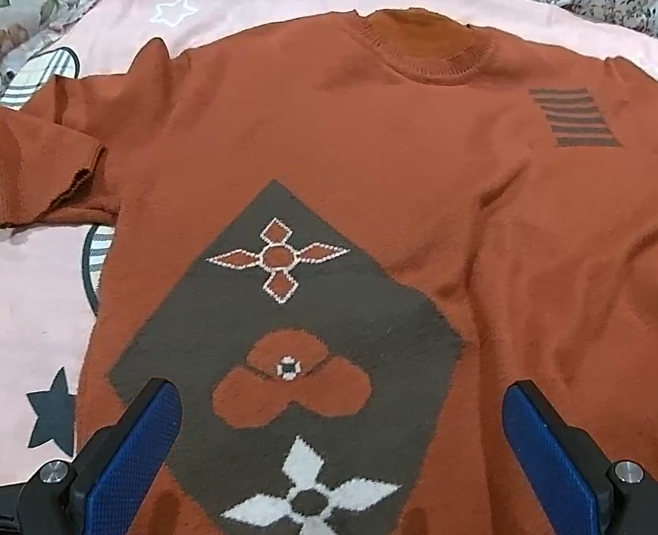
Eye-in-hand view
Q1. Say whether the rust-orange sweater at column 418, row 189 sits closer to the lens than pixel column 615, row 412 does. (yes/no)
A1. no

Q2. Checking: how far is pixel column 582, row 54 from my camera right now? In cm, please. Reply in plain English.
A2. Relative to the camera, pixel column 582, row 54 sits at a depth of 39.8 centimetres.

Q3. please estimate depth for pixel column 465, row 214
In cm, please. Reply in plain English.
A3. Relative to the camera, pixel column 465, row 214 sits at a depth of 25.3 centimetres.

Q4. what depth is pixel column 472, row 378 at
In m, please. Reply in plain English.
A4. In camera coordinates, pixel column 472, row 378 has a depth of 0.199 metres.

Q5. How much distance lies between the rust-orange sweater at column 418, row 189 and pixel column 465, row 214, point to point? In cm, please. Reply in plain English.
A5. The direct distance between the rust-orange sweater at column 418, row 189 and pixel column 465, row 214 works out to 3.6 centimetres.

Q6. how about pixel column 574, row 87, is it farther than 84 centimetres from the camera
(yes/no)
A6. no

